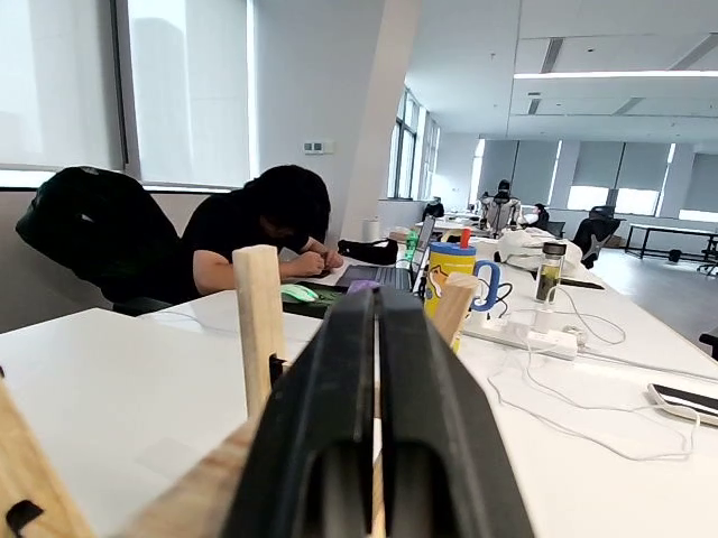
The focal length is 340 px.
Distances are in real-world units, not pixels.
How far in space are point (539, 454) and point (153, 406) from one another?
18.84 inches

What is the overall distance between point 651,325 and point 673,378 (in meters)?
0.344

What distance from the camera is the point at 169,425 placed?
0.405 meters

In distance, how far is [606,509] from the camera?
33.1 centimetres

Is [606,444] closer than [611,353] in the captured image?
Yes

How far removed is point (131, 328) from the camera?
25.61 inches

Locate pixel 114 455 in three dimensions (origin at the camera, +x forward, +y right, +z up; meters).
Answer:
(0.354, -0.259, -0.177)

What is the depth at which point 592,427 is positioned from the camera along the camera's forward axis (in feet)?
1.497

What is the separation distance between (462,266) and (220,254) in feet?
2.415

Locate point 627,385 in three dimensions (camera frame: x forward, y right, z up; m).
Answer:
(0.575, 0.447, -0.167)

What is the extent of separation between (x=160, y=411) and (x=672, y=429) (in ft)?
2.219

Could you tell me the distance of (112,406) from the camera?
0.429 metres

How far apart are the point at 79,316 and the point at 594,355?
1.028 m

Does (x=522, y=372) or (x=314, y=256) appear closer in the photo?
(x=522, y=372)

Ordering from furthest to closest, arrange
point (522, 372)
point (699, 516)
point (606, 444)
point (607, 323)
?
1. point (607, 323)
2. point (522, 372)
3. point (606, 444)
4. point (699, 516)

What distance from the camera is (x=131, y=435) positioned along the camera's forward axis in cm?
38.4

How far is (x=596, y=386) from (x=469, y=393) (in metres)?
0.638

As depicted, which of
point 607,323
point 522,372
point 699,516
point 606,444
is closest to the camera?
point 699,516

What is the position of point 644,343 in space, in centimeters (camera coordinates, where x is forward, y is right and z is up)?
(75.5, 62.3, -12.7)

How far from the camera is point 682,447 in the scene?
0.422 metres

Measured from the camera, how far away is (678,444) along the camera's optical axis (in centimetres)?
42.9

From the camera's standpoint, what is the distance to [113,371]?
1.657 feet

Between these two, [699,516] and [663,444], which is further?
[663,444]
